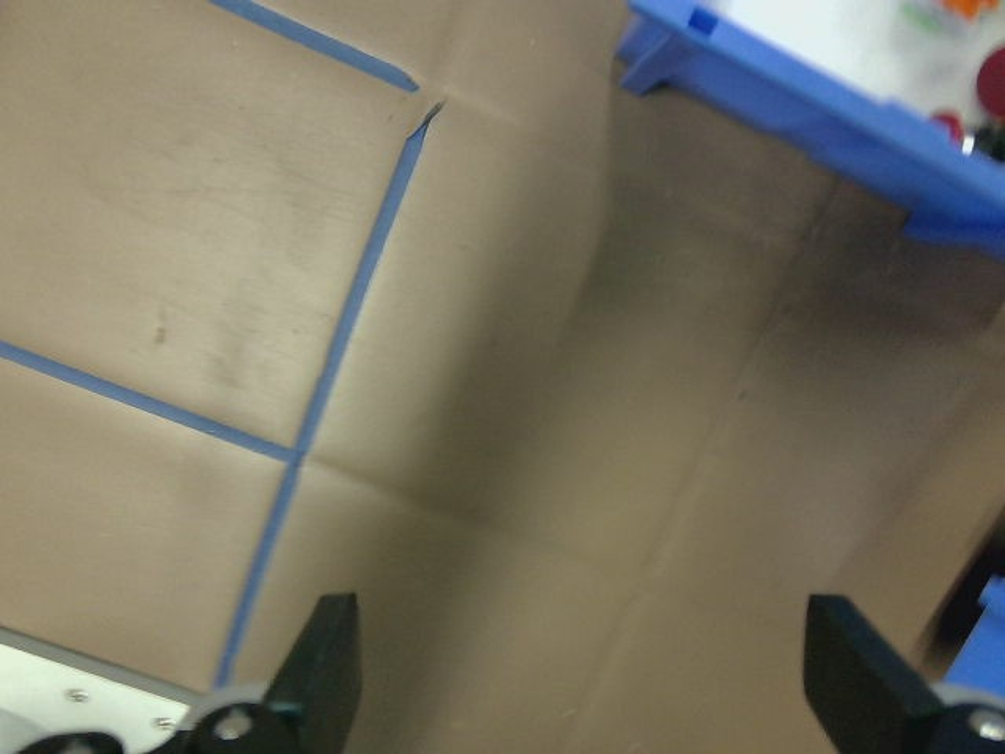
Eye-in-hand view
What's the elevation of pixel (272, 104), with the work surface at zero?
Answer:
0.0 cm
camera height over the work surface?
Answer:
43.9 cm
